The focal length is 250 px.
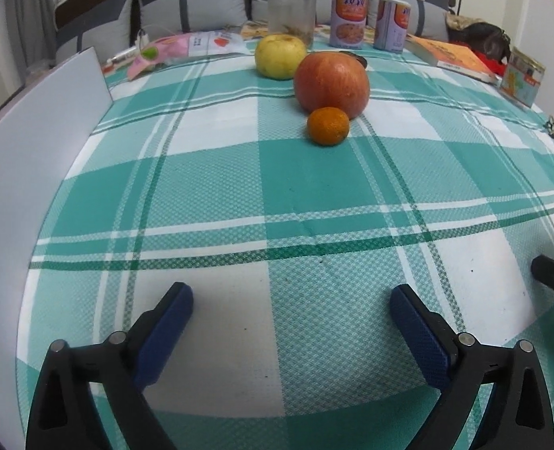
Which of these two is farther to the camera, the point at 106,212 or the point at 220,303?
the point at 106,212

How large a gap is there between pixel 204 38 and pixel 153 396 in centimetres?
45.9

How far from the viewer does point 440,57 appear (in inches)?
12.63

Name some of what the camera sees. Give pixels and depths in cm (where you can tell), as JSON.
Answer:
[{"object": "yellow apple", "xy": [279, 55], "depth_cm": 22.7}, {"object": "clear jar", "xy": [291, 16]}, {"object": "big red apple", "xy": [331, 85], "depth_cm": 16.5}, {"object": "small orange", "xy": [327, 126], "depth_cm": 16.1}, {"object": "white box wall", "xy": [33, 140]}]

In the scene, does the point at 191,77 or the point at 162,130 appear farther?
the point at 191,77

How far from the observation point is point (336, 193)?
0.148m

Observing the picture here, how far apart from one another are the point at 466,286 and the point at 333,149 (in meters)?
0.131

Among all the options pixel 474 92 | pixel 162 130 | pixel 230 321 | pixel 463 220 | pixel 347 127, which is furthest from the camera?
pixel 474 92

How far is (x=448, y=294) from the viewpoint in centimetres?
10.5

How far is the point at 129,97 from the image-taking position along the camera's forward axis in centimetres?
27.5

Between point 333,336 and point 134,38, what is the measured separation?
1.472 m

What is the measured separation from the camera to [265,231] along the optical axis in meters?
0.135

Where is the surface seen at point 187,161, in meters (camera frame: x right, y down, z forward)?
(-0.068, -0.048, 0.175)

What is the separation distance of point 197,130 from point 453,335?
0.744 feet

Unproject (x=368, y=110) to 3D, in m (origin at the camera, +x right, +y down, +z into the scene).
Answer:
(0.088, -0.112, 0.209)

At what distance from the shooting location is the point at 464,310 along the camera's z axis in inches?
3.89

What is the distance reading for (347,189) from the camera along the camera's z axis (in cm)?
15.0

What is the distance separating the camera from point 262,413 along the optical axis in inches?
3.24
